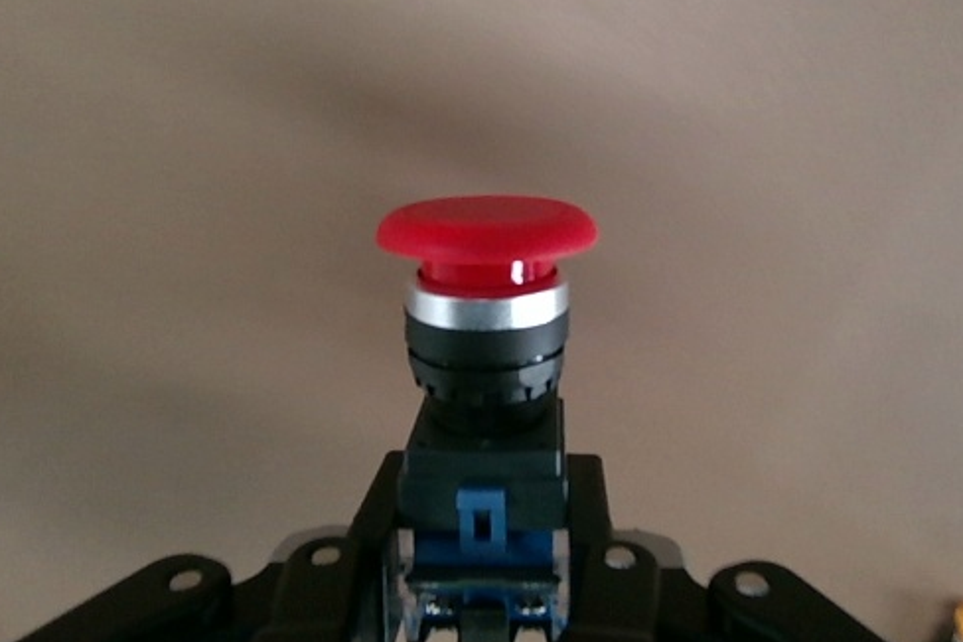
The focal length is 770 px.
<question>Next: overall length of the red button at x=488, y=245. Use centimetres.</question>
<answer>3.6 centimetres</answer>
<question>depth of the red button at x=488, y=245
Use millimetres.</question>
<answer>125 millimetres</answer>
